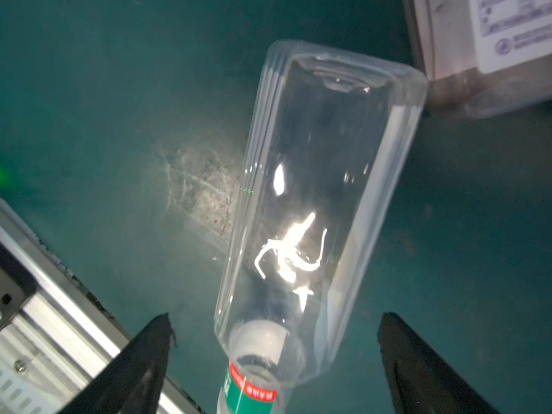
Query: If the gripper traveled in a straight line from the camera to each object, which trip would be shorter, the purple label at (518, 28) or the metal base rail at (66, 344)?
A: the purple label B: the metal base rail
Result: A
Query: Measuring each object's horizontal distance from the right edge of the image, which is closer, the metal base rail at (66, 344) or the purple label at (518, 28)?
A: the purple label B: the metal base rail
Result: A
Query: If this image were spun half a turn, would the gripper appear left of the metal base rail at (66, 344)?
A: yes B: no
Result: A
Query: Would a person facing the camera need to reach to their left to get the purple label at (518, 28)?
A: no B: yes
Result: B
